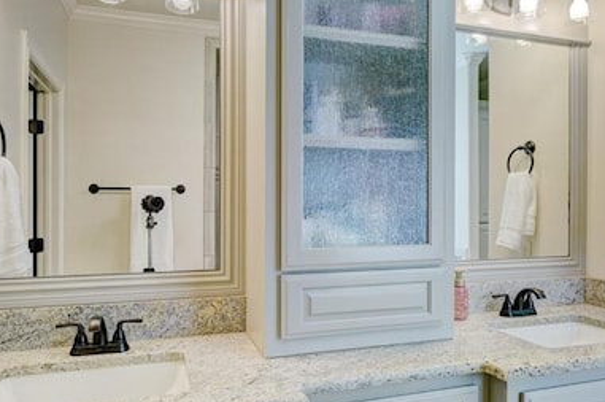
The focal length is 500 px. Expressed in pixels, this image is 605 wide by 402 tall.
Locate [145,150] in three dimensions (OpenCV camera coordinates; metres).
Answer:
(-0.52, -0.16, 1.65)

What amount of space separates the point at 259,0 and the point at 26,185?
0.92 meters

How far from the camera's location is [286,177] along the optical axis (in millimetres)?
1441

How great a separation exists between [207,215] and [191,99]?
40cm

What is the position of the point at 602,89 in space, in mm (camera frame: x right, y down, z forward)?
(1305, -480, 2183)

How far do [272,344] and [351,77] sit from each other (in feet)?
2.76

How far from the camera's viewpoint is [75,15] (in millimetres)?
1620

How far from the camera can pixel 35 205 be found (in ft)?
5.11

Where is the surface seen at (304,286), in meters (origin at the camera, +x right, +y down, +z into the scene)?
(0.00, 0.25, 1.45)

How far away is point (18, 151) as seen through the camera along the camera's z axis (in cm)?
155

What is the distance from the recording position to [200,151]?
5.63 feet

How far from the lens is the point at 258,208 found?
5.01 ft

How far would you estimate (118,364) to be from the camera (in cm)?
144

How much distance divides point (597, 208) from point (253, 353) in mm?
1673

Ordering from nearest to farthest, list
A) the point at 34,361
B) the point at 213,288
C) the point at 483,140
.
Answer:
the point at 34,361
the point at 213,288
the point at 483,140

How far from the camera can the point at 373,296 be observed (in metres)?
1.51

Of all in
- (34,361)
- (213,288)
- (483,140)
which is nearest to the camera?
(34,361)

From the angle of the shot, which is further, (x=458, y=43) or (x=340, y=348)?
(x=458, y=43)

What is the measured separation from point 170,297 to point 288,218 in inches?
21.4

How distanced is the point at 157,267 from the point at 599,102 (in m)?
1.98

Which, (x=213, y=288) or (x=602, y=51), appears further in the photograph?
(x=602, y=51)

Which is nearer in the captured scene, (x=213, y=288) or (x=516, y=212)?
(x=213, y=288)

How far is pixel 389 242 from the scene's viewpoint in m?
1.56
